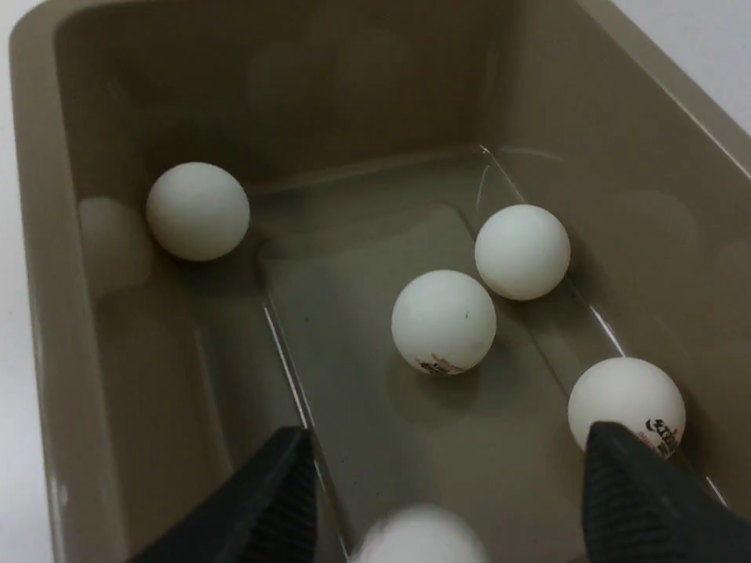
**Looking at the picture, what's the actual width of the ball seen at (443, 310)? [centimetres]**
4.0 centimetres

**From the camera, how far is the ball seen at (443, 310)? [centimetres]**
26.7 centimetres

